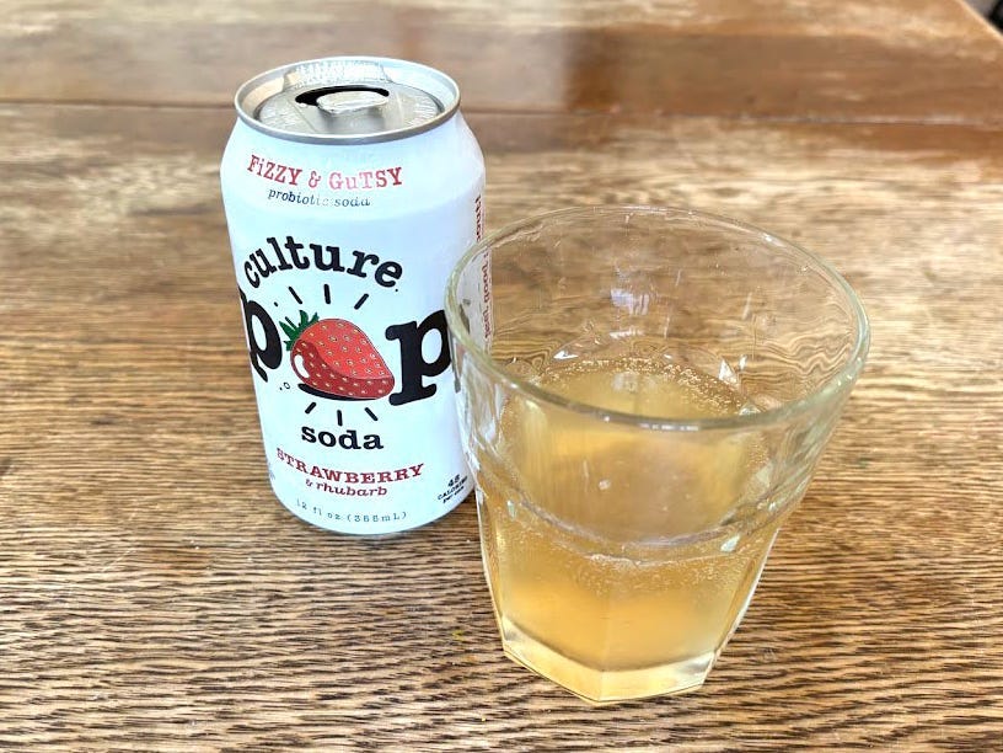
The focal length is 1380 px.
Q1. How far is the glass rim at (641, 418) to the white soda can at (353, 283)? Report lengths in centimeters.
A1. 8.0 cm

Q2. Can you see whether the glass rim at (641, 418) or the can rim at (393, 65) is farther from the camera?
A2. The can rim

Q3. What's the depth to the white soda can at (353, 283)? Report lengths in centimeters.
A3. 31.9 cm

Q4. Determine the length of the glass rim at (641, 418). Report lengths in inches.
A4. 3.6 in

